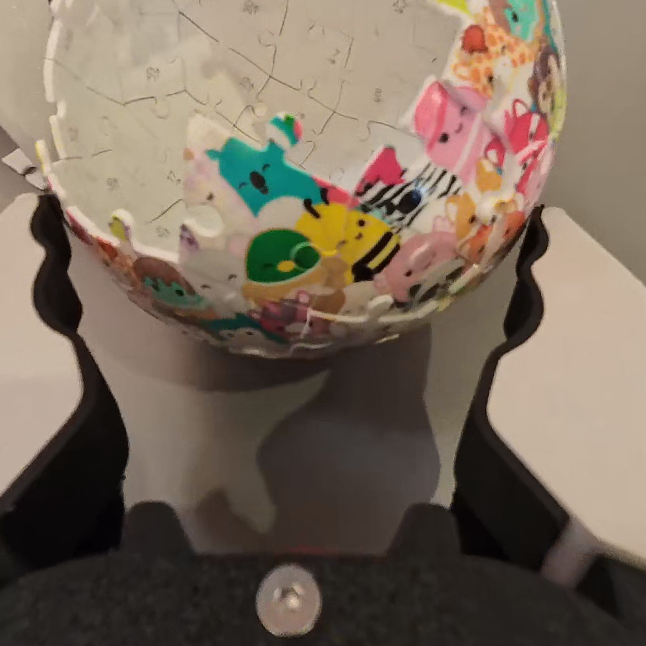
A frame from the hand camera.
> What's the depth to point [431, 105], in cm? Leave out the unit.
8.2
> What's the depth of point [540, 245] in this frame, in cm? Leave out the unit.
10.8
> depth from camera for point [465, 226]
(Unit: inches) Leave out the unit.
3.8
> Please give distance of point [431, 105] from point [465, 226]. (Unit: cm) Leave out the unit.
2.4
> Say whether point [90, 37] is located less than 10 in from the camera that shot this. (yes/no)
Yes.
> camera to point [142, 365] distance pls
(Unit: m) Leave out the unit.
0.182
